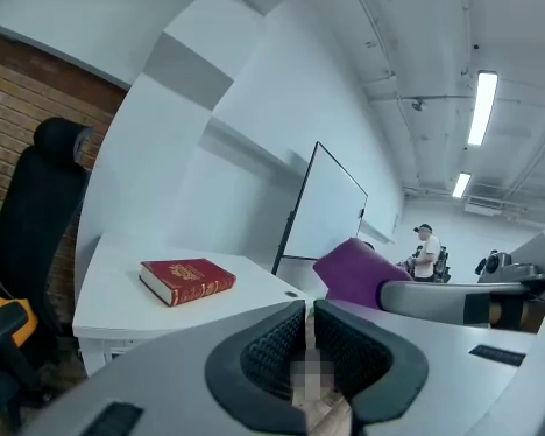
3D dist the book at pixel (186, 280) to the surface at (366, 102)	2.78 m
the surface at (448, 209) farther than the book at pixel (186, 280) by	3.12 m
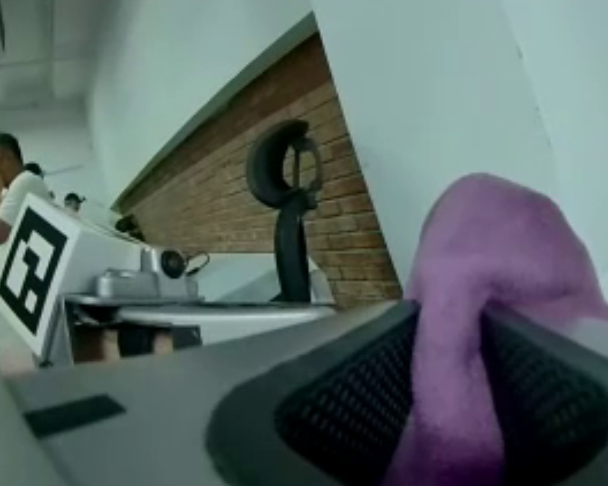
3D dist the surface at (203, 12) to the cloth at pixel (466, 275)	1.41 m
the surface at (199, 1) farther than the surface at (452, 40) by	0.74 m
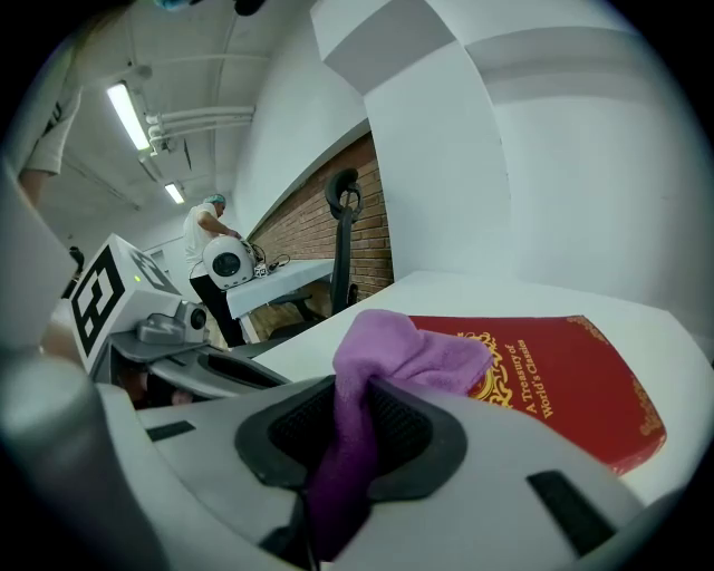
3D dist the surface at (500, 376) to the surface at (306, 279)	1.12 m
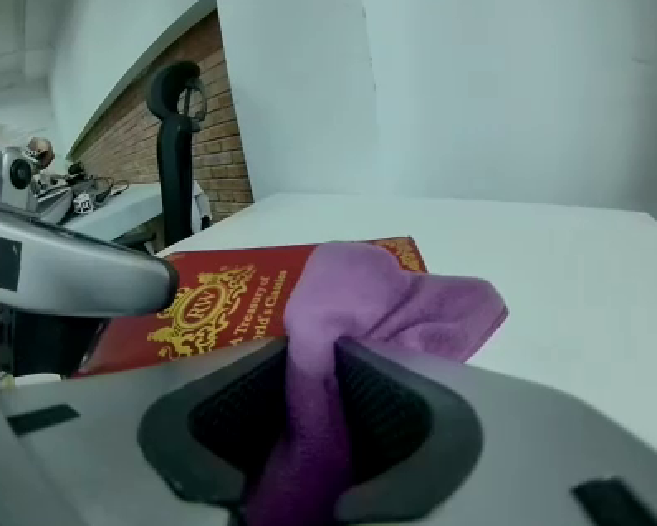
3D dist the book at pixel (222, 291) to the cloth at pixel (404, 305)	0.15 m
